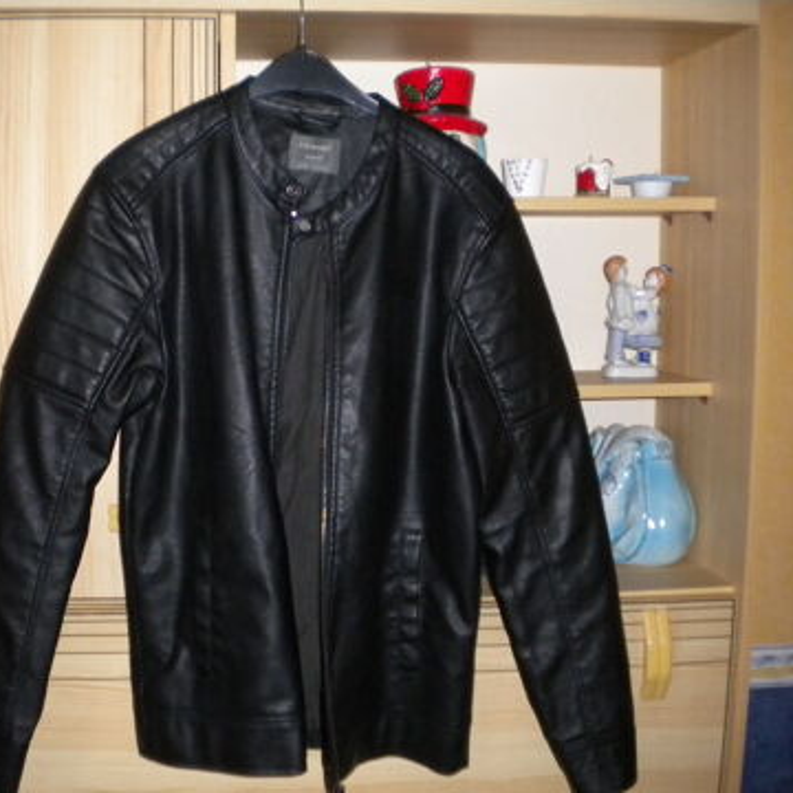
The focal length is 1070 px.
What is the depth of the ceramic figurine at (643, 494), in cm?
156.0
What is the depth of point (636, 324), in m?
1.53
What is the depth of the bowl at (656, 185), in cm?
150.0
